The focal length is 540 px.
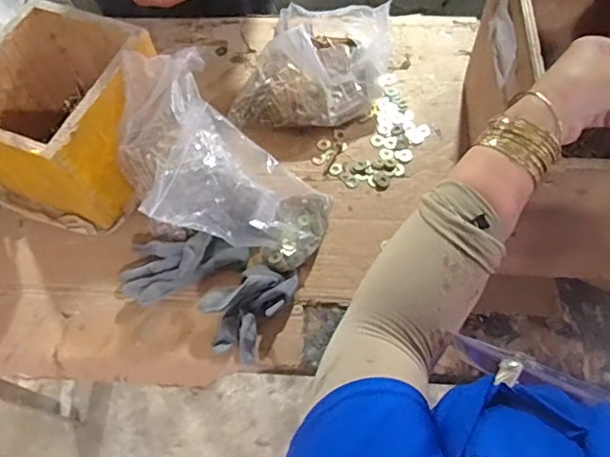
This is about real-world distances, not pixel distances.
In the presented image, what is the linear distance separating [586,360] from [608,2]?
1.438ft

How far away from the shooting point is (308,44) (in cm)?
75.5

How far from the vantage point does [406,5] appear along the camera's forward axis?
2180 millimetres

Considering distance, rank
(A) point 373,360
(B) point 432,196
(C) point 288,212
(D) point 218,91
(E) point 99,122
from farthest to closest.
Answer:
(D) point 218,91
(C) point 288,212
(E) point 99,122
(B) point 432,196
(A) point 373,360

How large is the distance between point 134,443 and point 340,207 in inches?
40.39

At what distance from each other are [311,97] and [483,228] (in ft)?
1.505

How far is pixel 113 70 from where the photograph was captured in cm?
64.6

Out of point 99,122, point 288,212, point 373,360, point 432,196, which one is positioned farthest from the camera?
point 288,212

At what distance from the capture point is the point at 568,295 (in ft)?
2.221

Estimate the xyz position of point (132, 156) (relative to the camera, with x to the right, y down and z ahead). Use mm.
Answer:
(-220, -92, 686)

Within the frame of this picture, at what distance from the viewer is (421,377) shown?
1.130 ft

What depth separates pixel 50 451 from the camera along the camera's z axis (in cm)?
143.6

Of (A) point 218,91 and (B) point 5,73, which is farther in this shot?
(A) point 218,91

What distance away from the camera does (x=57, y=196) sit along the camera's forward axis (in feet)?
2.301

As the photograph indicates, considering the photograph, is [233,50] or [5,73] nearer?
[5,73]

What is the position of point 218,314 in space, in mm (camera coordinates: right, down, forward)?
(-108, 107, 672)

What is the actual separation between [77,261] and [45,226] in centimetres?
7.5

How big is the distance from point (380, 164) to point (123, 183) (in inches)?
14.12

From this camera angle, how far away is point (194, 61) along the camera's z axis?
0.739 meters

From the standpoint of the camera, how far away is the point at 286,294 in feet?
2.175

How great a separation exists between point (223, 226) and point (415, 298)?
1.218 ft

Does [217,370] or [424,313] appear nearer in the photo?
[424,313]

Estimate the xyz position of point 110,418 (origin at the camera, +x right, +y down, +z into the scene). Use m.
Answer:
(-0.522, 0.510, 1.446)
